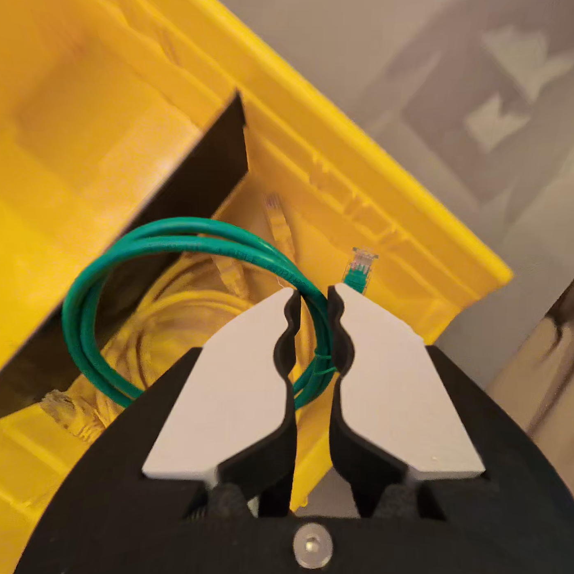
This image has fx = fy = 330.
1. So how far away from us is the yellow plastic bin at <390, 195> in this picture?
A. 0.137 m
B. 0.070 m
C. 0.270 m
A. 0.137 m
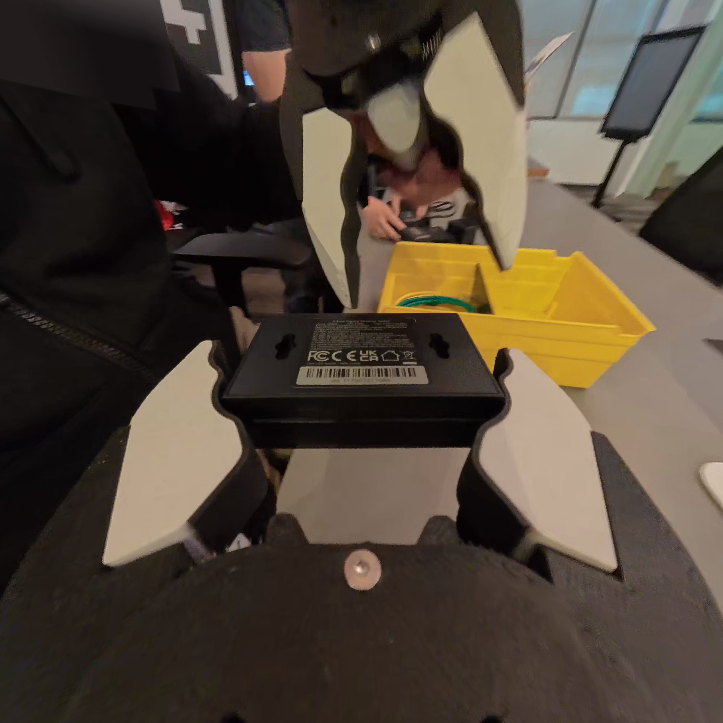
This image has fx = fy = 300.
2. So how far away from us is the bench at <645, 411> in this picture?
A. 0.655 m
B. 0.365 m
B. 0.365 m
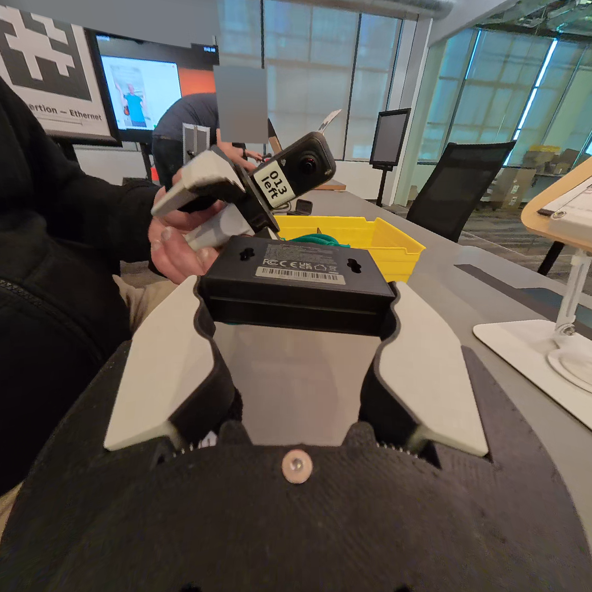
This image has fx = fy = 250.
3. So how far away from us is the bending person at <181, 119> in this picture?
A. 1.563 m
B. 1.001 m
A. 1.563 m
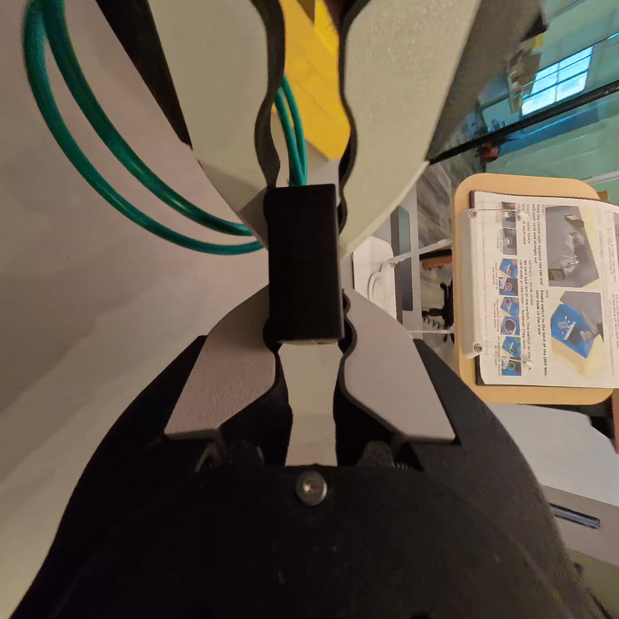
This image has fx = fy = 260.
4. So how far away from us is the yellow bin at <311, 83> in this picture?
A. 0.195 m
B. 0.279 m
B. 0.279 m
